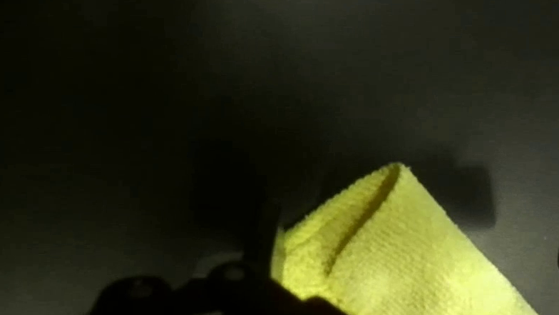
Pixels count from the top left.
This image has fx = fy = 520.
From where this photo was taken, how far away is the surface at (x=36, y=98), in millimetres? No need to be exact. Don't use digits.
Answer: one hundred fifty-seven millimetres
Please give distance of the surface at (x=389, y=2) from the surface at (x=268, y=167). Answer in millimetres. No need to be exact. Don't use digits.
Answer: sixty-seven millimetres
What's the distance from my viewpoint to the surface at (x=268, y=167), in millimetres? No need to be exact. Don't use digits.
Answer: one hundred sixty-nine millimetres
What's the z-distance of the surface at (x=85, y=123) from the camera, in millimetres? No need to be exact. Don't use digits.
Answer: one hundred sixty millimetres
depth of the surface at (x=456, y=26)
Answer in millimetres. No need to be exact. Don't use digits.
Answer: one hundred seventy-two millimetres
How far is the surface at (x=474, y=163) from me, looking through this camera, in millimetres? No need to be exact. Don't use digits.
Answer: one hundred seventy-eight millimetres
